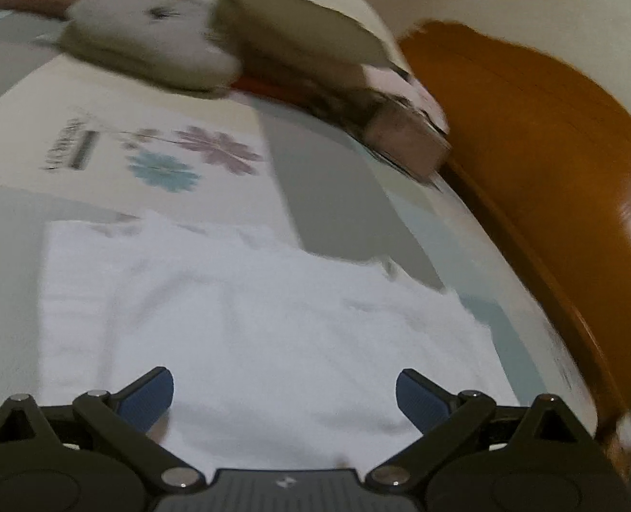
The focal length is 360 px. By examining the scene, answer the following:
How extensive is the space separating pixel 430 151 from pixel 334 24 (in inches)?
15.10

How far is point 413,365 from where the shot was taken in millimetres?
276

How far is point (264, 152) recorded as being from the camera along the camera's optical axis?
458 millimetres

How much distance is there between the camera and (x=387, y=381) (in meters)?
0.250

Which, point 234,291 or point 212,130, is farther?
point 212,130

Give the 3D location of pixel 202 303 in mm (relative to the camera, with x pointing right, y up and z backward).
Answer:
(-67, -28, -205)

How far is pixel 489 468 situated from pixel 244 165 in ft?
1.297

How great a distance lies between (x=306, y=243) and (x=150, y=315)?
0.639 ft

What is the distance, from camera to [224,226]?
289 millimetres

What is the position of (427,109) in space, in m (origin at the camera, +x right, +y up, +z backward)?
(0.340, 0.444, -0.978)

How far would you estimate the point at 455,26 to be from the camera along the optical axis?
134.7cm

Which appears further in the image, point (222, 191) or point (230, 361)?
point (222, 191)

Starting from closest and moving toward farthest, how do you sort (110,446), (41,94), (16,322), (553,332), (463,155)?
1. (110,446)
2. (16,322)
3. (41,94)
4. (553,332)
5. (463,155)

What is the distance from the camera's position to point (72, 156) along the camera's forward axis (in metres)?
0.249

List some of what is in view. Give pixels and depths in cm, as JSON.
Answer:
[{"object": "wooden headboard", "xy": [554, 156], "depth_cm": 84.7}]

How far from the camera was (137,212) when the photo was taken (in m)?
0.250

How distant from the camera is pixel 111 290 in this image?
173 millimetres

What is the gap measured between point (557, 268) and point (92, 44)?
1065 millimetres
